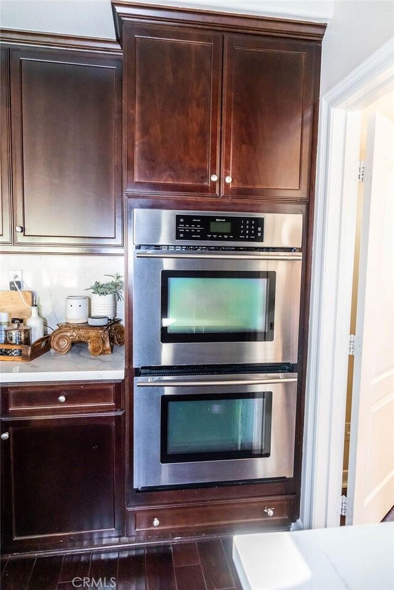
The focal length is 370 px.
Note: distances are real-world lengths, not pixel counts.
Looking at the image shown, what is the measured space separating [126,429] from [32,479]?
47cm

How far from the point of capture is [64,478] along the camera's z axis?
5.59ft

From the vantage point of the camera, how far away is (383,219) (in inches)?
67.3

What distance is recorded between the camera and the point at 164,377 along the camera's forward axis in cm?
172

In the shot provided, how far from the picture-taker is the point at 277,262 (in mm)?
1751

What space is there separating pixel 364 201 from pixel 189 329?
3.24ft

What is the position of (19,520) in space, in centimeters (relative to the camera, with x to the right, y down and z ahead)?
(-81, 103, 169)

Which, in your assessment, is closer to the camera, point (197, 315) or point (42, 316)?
point (197, 315)

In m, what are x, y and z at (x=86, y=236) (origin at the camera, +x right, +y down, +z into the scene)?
(-0.58, -0.30, 1.93)

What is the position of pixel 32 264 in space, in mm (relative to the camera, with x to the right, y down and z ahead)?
(-992, -184, 2232)

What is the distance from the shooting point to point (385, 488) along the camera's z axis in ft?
6.63

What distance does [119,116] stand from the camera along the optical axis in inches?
74.2

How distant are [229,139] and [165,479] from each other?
5.34 feet

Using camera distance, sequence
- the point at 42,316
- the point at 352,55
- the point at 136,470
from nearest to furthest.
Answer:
1. the point at 352,55
2. the point at 136,470
3. the point at 42,316

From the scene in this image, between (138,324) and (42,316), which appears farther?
(42,316)

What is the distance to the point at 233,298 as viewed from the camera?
1.74m

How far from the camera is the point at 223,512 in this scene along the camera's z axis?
1.85 m

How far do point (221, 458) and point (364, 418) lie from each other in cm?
70

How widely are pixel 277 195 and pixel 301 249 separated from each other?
283 millimetres

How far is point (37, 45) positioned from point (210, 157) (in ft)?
3.34

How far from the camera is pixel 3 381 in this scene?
162 cm

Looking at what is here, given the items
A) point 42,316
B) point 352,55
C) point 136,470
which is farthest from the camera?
point 42,316

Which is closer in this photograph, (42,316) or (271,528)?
(271,528)
